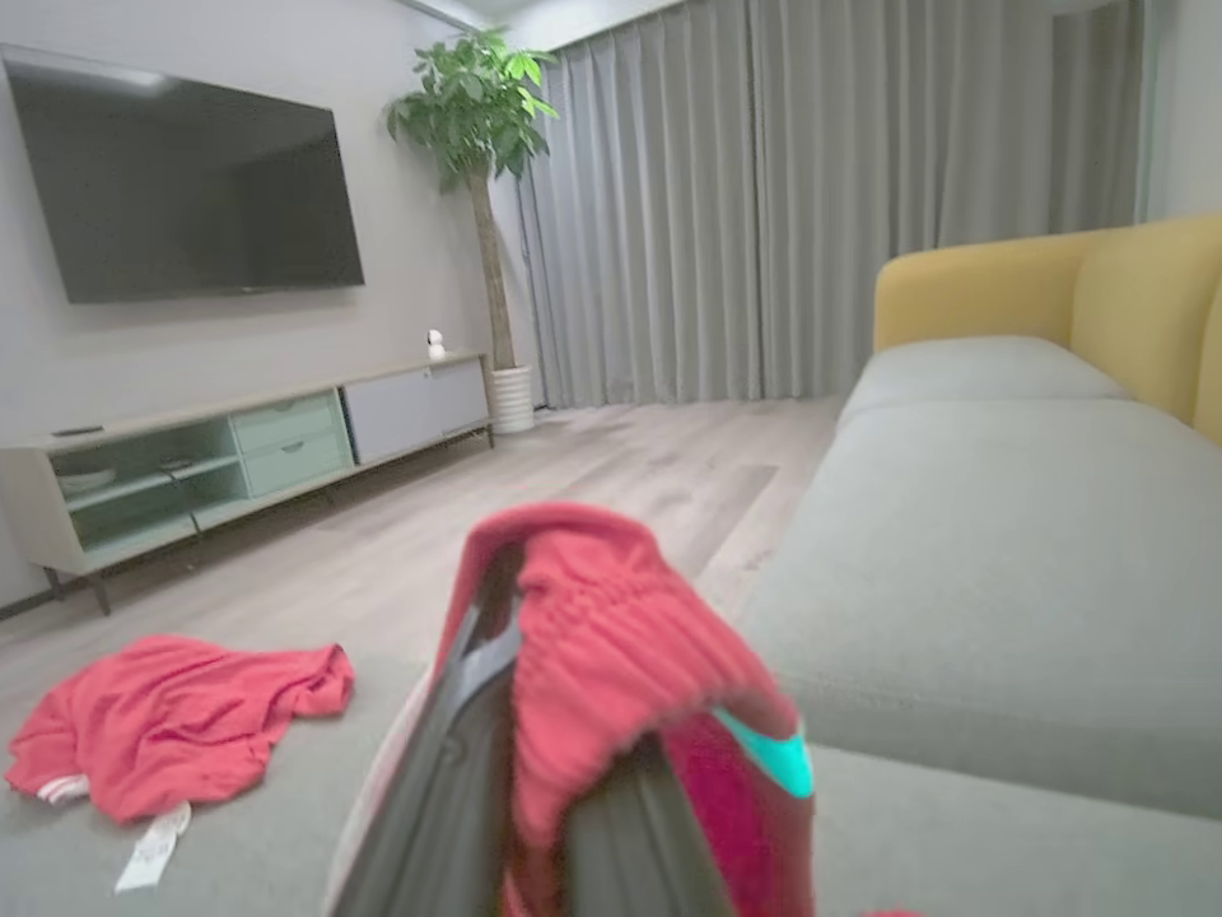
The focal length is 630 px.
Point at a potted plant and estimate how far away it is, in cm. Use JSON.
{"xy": [474, 106], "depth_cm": 298.9}
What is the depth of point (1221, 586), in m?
0.494
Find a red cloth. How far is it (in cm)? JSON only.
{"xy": [163, 721], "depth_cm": 46.3}
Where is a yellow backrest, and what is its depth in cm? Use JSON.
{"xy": [1153, 269], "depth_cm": 132.1}
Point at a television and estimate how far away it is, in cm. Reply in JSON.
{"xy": [186, 170], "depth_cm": 214.8}
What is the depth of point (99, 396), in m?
1.996
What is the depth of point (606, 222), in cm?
376.6
